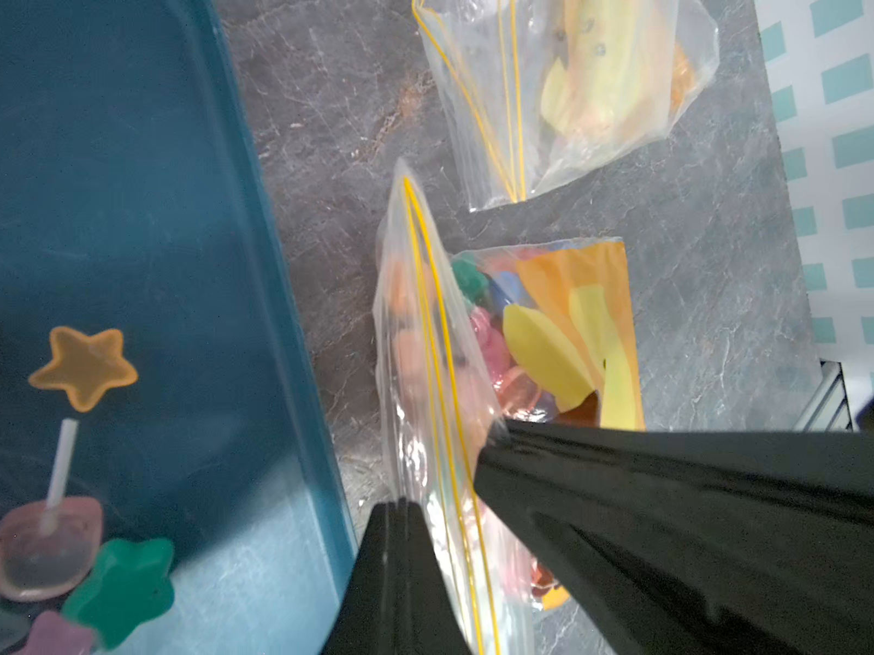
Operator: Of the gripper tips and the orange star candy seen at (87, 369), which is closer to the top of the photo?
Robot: The orange star candy seen at (87, 369) is nearer the top of the photo than the gripper tips.
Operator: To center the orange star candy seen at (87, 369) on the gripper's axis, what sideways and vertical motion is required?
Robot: The alignment correction needed for the orange star candy seen at (87, 369) in gripper coordinates is 0.081 m to the left and 0.032 m up.
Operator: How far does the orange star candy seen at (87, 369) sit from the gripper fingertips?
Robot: Something like 0.090 m.
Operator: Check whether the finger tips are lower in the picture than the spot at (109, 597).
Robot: No.
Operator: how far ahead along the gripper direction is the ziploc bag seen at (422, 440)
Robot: About 0.028 m, forward only.
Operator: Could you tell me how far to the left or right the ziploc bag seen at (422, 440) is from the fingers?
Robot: 0.010 m to the right to line up with the ziploc bag seen at (422, 440).
